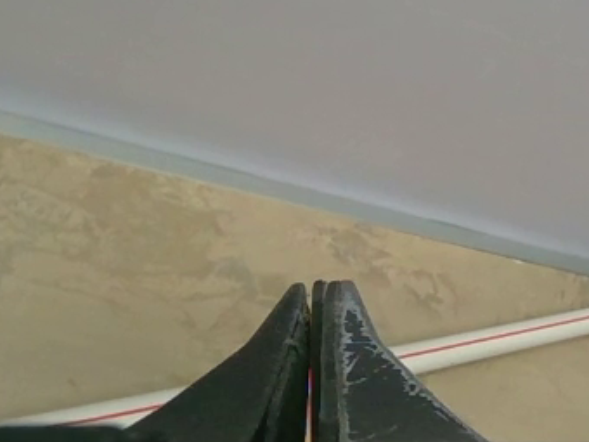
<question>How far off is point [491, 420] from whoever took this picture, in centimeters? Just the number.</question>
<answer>61.5</answer>
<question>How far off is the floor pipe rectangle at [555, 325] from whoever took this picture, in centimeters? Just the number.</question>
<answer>68.5</answer>
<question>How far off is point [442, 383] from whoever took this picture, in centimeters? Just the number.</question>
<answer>61.3</answer>
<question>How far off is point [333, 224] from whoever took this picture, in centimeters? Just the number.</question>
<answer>65.2</answer>
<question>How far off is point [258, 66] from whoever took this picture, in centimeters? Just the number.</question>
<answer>56.8</answer>
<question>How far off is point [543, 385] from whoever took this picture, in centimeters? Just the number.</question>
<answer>65.6</answer>
